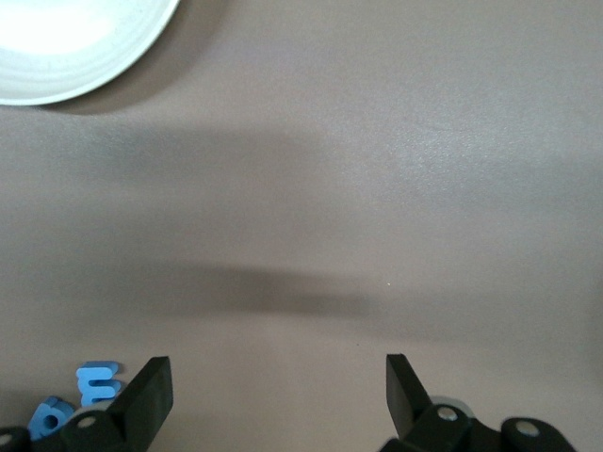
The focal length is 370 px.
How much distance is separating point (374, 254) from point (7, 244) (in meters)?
0.233

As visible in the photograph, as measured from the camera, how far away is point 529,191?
0.222m

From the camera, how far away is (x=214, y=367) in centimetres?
24.7

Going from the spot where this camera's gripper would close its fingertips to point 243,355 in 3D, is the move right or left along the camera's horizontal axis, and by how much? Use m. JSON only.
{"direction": "left", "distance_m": 0.030}

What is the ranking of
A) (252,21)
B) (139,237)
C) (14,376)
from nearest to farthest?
(252,21) → (139,237) → (14,376)

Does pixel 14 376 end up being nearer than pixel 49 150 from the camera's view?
No

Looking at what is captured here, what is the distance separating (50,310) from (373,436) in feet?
0.779

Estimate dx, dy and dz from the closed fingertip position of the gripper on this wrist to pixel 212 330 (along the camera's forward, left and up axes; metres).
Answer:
(0.077, 0.049, -0.009)

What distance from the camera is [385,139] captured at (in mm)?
215

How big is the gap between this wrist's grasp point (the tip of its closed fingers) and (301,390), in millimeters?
101

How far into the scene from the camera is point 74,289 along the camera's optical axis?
0.771ft

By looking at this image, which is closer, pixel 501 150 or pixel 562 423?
pixel 501 150

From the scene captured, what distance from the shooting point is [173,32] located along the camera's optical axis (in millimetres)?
203

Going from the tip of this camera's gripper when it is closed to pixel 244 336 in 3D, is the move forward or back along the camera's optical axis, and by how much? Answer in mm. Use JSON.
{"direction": "forward", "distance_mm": 78}

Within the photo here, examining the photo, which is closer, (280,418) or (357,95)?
(357,95)

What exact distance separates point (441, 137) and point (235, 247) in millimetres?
141

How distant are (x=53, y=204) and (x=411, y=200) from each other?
0.724 feet

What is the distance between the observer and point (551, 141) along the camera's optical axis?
0.706 feet

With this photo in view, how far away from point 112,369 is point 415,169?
0.768 feet

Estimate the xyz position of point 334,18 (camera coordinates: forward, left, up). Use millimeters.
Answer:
(201, -17, 116)

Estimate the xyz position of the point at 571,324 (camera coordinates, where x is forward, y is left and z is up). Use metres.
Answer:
(0.240, -0.178, -0.064)

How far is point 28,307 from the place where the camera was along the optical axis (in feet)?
0.780

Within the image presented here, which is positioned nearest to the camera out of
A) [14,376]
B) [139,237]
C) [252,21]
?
[252,21]

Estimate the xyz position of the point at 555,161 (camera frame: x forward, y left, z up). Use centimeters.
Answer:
(21.8, -15.2, 4.0)

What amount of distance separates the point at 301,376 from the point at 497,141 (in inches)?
7.67

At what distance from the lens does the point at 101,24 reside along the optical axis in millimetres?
196

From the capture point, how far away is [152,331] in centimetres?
24.1
